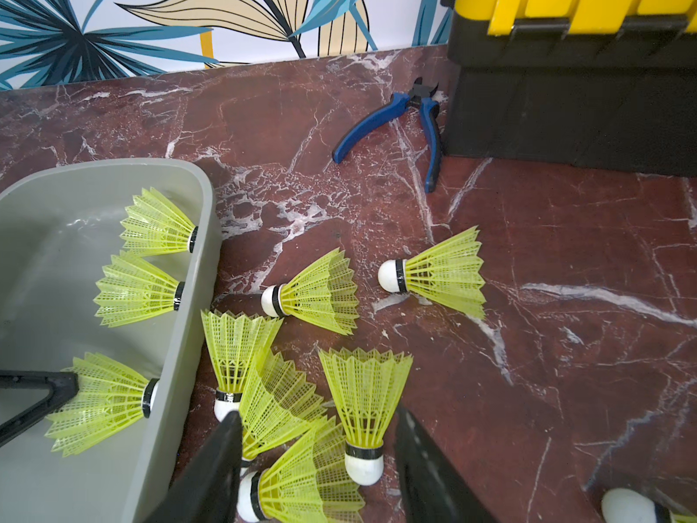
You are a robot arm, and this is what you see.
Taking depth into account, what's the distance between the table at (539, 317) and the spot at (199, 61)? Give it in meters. ~0.567 meters
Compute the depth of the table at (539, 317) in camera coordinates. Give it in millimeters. ~249 millimeters
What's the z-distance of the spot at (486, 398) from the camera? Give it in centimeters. ~22.6 centimeters
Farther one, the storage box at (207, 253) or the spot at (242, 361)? The storage box at (207, 253)
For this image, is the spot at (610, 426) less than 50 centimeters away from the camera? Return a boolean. True
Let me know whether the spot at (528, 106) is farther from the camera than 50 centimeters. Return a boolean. False
